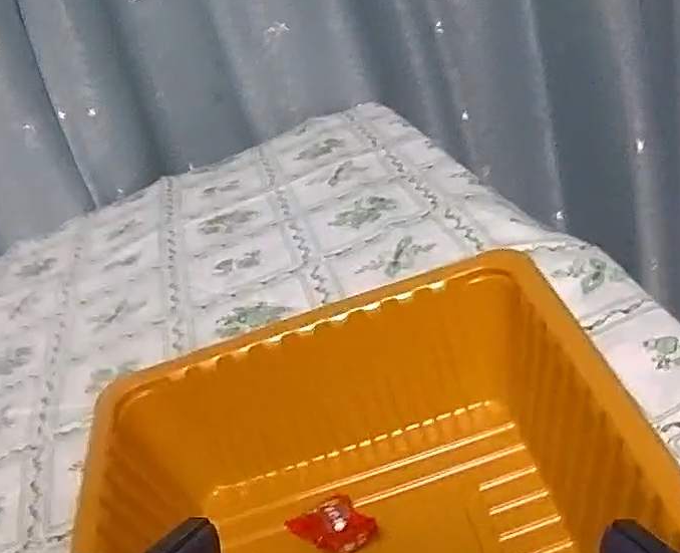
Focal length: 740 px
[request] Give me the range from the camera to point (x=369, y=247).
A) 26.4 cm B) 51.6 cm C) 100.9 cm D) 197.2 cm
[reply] B)
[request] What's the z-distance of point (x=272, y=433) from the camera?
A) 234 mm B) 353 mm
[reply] B)
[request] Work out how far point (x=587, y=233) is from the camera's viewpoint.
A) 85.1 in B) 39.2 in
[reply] B)
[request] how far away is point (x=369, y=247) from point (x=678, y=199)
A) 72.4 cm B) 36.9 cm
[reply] A)
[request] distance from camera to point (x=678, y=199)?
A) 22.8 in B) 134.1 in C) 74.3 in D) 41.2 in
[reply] D)
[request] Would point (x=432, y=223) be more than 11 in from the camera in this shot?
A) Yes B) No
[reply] A)
